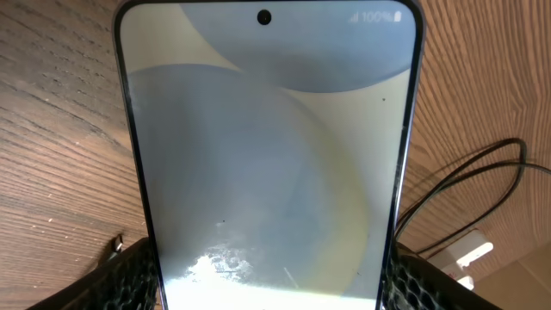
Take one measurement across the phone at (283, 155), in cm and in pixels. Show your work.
Physical size ≈ 7.5 cm
Edges: (134, 155), (405, 155)
Size in pixels = 405 − 134 = 271 px
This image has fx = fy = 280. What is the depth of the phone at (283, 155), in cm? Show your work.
Depth = focal length × physical size / size in pixels = 280 × 7.5 / 271 = 7.7 cm
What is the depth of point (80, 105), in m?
0.135
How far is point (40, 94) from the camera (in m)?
0.127
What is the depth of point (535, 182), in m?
0.387
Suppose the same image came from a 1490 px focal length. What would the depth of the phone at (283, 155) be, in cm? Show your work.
Depth = focal length × physical size / size in pixels = 1490 × 7.5 / 271 = 41.2 cm
